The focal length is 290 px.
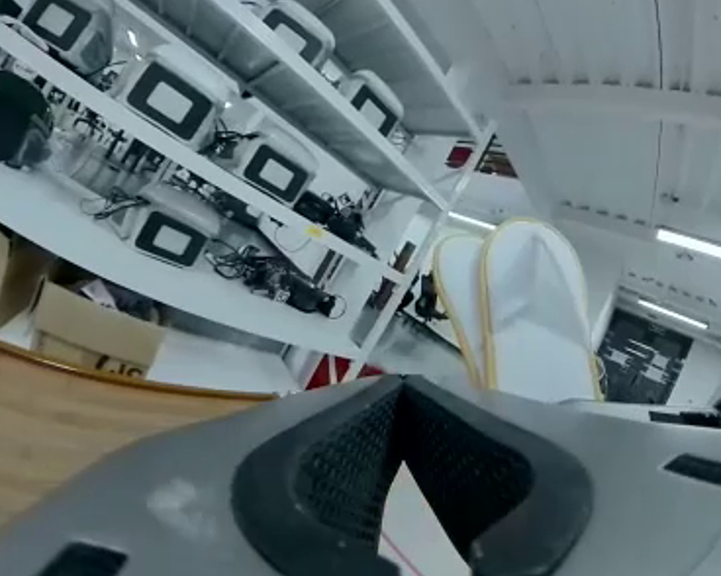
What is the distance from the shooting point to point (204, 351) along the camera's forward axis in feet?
4.795

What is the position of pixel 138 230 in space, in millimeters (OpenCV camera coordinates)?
(-736, -162, 864)

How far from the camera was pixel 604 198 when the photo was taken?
257.8cm

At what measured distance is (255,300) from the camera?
1.264m

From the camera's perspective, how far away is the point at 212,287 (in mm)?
1110

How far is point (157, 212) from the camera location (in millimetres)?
878

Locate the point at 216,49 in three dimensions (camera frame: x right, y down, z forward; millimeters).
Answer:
(-639, -956, 948)

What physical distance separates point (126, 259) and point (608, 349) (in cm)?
710.5

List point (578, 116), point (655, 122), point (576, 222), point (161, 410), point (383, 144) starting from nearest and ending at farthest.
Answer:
point (161, 410)
point (383, 144)
point (655, 122)
point (578, 116)
point (576, 222)

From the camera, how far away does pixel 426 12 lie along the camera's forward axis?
1455mm

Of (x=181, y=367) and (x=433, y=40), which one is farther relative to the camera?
(x=433, y=40)

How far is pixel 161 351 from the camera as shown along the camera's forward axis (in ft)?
4.098

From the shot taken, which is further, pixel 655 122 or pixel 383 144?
pixel 655 122

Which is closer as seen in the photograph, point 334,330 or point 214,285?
point 214,285

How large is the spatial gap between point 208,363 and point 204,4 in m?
1.469

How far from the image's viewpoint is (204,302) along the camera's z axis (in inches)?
38.32

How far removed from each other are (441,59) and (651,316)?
6138mm

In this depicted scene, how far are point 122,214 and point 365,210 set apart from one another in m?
1.295

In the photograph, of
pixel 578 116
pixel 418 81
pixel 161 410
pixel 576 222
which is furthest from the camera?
pixel 576 222

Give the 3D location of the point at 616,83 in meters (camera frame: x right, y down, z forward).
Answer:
(1.735, -1.339, 1.270)

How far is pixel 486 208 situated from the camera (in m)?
4.941

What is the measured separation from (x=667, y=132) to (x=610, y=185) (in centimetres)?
108.8

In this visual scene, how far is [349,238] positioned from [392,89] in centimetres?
83.5
